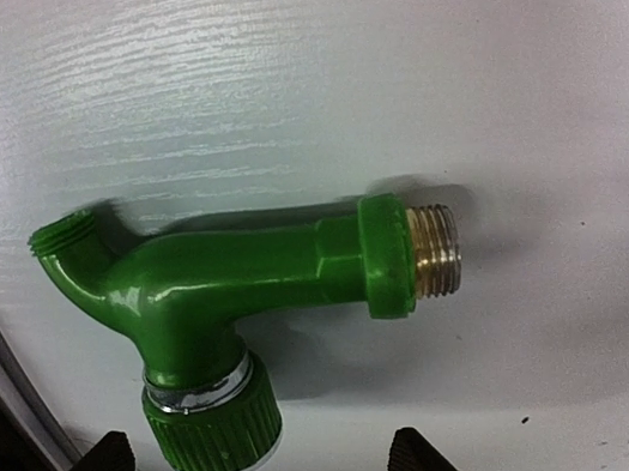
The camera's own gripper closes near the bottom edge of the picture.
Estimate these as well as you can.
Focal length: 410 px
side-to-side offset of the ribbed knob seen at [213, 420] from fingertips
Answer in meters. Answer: left: 0.014
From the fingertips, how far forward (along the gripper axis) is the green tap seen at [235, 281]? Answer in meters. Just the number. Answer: 0.012
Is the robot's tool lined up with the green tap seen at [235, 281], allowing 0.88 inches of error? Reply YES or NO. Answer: NO.
